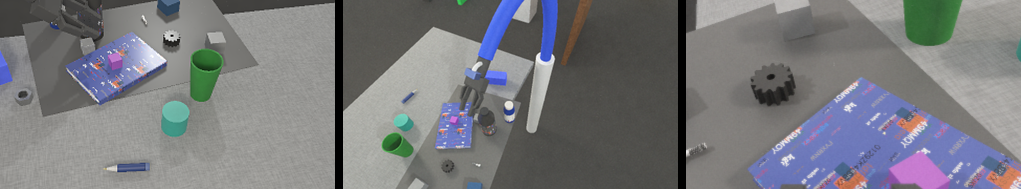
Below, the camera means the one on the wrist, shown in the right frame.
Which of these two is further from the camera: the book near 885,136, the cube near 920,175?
The book.

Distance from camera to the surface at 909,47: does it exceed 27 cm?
Yes.

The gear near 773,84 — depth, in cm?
30.3 cm.

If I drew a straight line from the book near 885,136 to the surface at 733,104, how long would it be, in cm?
15.5 cm.

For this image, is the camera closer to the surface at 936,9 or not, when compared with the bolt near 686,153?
No.

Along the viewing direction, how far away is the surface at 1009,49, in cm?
34.5 cm.

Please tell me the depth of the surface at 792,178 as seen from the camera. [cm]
23.7 cm.

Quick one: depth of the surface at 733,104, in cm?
31.5 cm.

